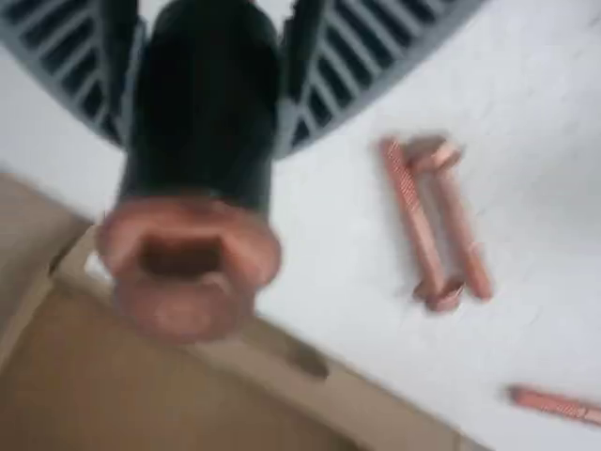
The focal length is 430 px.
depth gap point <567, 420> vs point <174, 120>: 16.5 centimeters.
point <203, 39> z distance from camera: 11.4 centimeters.
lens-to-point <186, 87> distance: 10.8 centimeters.
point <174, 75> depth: 11.0 centimeters.
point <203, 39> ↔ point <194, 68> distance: 0.9 centimeters.
